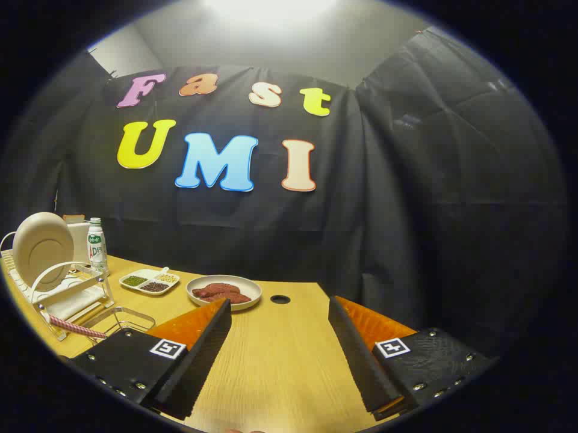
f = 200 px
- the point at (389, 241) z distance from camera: 734 mm.
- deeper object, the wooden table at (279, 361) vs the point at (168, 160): The point at (168, 160).
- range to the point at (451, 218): 482 mm.
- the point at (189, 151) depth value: 771 mm.
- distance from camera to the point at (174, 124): 758 mm.
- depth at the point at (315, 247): 852 mm.
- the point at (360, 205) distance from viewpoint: 867 mm.
